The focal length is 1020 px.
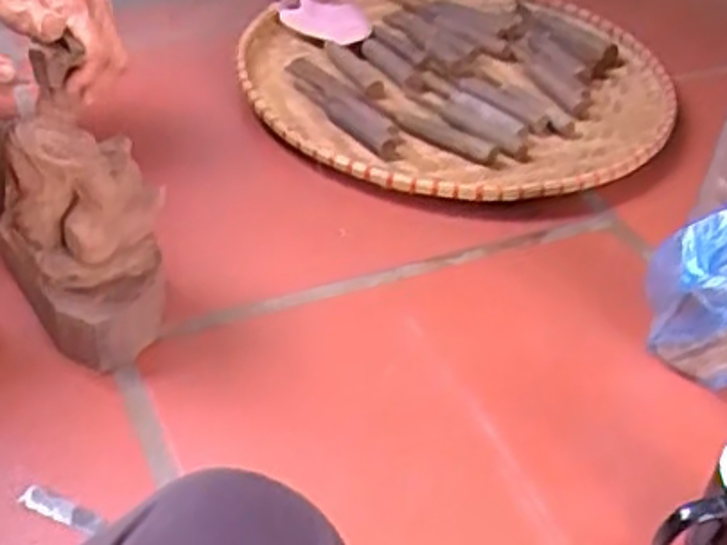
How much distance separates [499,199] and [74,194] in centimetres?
43.8

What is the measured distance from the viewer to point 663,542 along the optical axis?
2.274 feet

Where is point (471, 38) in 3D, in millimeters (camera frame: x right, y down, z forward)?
(146, -317, 1375)

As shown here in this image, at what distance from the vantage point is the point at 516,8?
4.708 feet

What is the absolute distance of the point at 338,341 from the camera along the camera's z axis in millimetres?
892

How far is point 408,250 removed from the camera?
3.283 ft

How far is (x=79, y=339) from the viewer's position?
0.816 meters

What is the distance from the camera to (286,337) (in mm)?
884

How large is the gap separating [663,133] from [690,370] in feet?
1.234

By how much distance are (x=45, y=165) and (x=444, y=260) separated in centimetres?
39.7

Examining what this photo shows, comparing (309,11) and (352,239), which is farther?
(309,11)

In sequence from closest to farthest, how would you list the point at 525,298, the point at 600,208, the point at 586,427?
the point at 586,427 < the point at 525,298 < the point at 600,208

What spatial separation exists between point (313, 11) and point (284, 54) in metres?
0.138

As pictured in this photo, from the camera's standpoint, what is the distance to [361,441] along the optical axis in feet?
2.694

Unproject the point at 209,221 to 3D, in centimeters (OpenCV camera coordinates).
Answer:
(-14.7, -4.9, 98.0)

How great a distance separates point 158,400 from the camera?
0.833 metres

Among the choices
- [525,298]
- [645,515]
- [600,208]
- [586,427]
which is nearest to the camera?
[645,515]

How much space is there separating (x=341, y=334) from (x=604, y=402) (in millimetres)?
233

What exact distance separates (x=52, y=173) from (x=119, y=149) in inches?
2.34

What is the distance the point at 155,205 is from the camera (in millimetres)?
827

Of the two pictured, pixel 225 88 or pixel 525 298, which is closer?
pixel 525 298

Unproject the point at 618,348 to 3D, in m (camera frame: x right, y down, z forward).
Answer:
(0.231, 0.069, 0.915)
